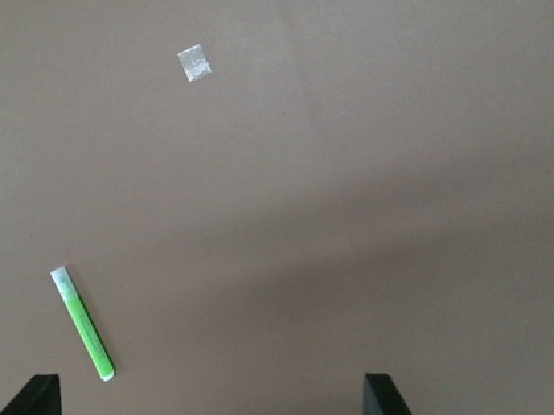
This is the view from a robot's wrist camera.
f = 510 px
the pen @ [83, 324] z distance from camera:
54cm
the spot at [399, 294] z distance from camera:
51cm
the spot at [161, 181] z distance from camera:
51cm
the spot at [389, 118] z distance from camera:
48cm
